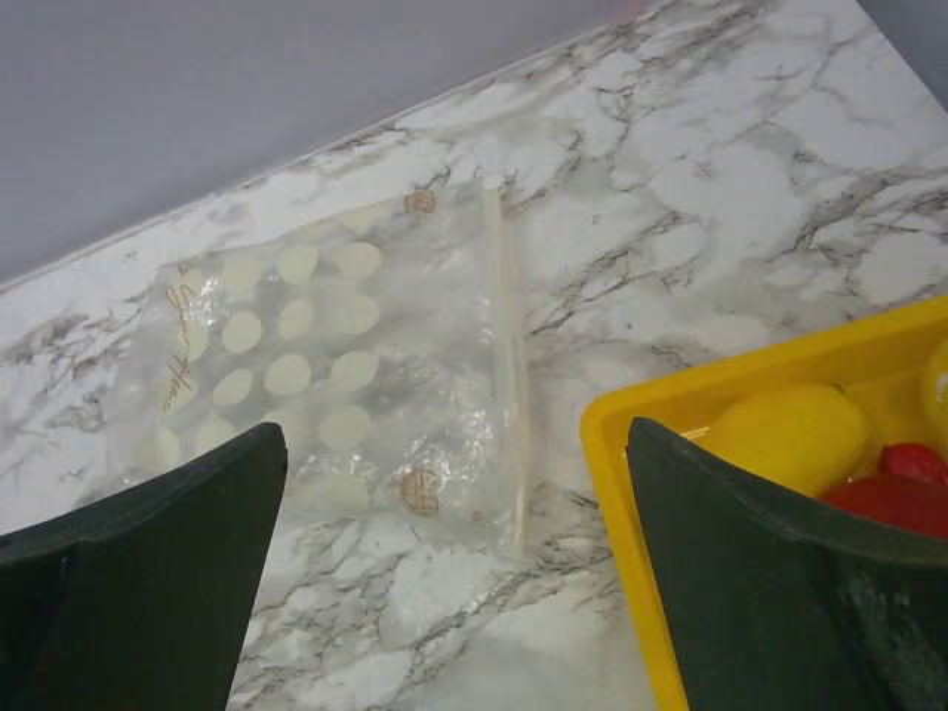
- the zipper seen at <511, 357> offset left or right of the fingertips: 0.030 m to the right
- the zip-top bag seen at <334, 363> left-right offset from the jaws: 0.082 m to the left
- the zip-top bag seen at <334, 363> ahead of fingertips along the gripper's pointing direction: 0.151 m
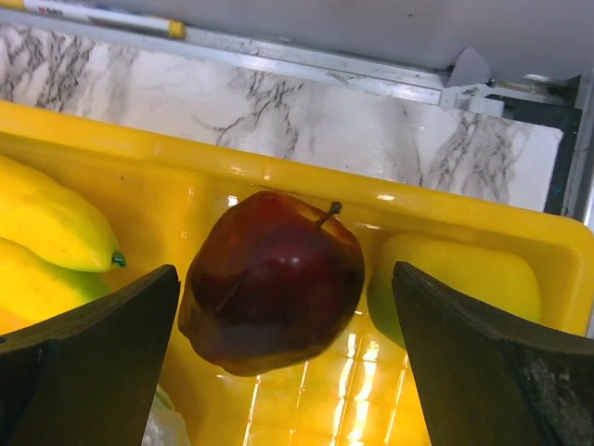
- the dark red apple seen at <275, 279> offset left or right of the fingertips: 0.003 m to the left
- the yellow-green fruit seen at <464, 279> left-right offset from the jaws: 0.071 m to the right
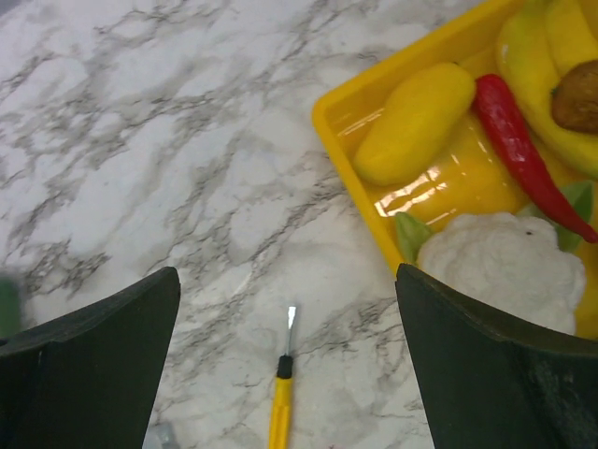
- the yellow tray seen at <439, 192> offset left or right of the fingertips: 0.133 m to the right
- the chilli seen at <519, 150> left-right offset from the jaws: 0.187 m to the right
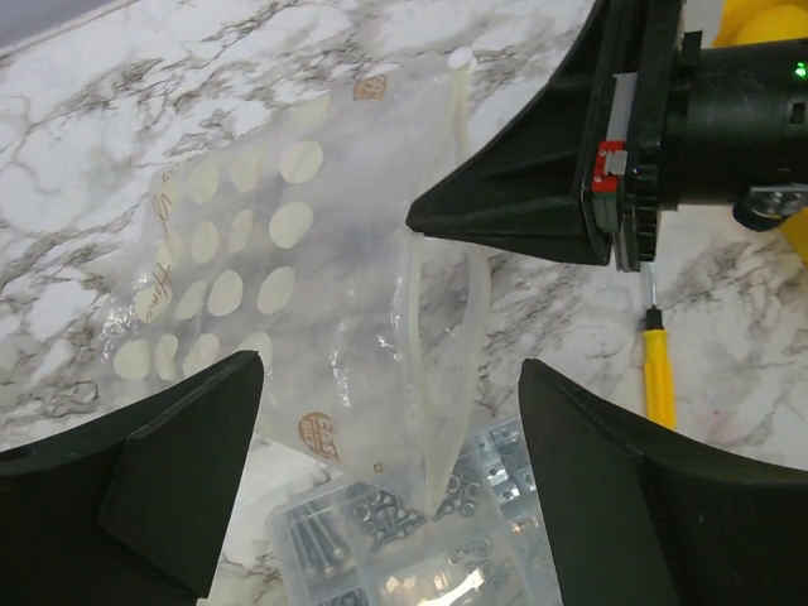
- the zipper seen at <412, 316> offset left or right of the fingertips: 0.008 m to the right
